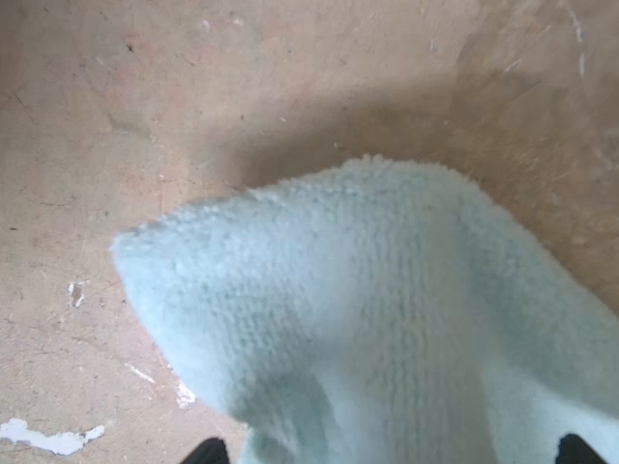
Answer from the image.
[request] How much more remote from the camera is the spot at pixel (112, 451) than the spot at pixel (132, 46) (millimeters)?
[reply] 41 mm.
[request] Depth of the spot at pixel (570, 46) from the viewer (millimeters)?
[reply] 98 mm.
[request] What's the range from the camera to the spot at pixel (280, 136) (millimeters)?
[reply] 131 mm.
